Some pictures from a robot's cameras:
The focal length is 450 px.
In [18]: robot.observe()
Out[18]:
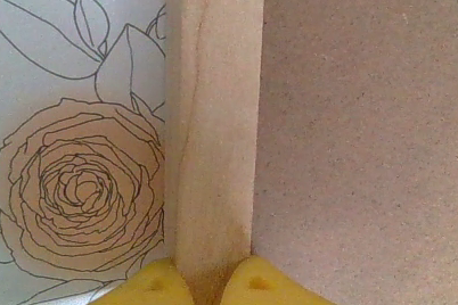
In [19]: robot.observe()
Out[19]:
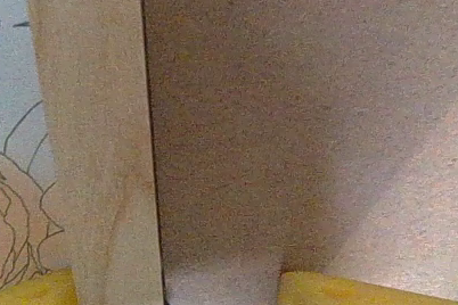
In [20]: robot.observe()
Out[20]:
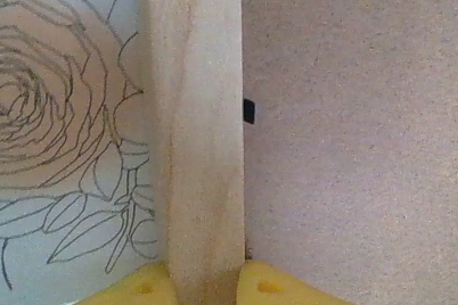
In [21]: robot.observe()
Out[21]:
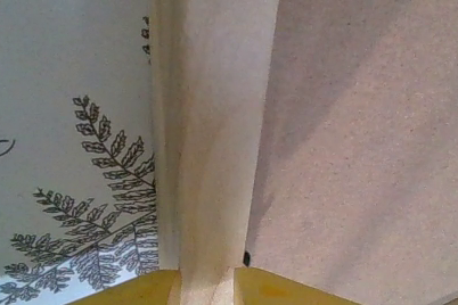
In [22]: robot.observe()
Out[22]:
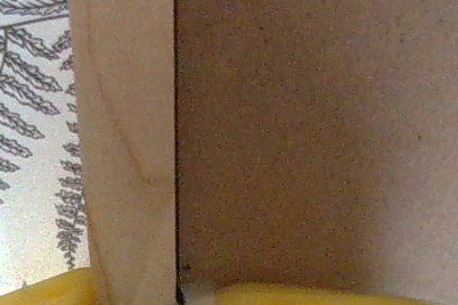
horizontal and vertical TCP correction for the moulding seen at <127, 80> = Left 1 inch, up 2 inches.
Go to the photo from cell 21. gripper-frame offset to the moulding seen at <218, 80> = Right 0 inches, up 2 inches, back 0 inches.
